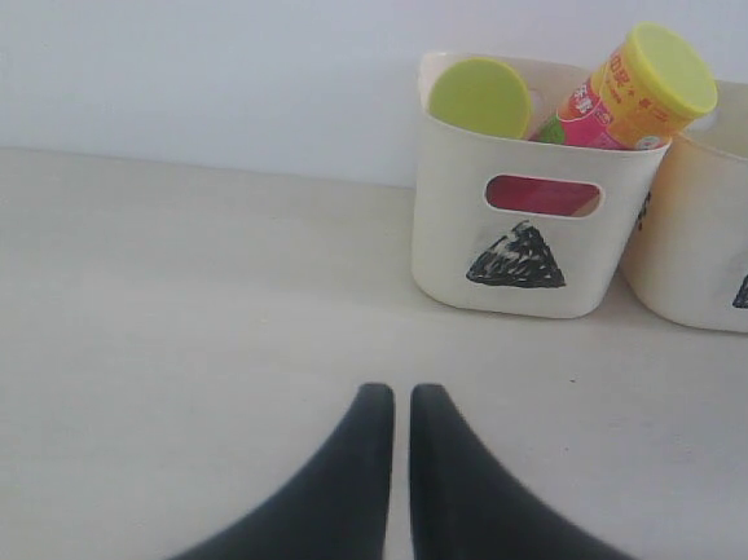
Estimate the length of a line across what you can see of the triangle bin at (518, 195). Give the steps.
Real size ≈ 16.3 cm
Edges: (418, 162), (623, 250)
Apparent size = √((623 − 418)² + (250 − 162)²) = 223 px
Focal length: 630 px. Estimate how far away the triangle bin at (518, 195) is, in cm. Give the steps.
Distance = focal length × real size / apparent size = 630 × 16.3 / 223 = 46.0 cm
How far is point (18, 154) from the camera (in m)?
0.643
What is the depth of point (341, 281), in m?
0.512
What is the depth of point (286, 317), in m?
0.462
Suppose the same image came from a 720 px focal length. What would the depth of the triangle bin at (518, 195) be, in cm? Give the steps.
Distance = focal length × real size / apparent size = 720 × 16.3 / 223 = 52.6 cm
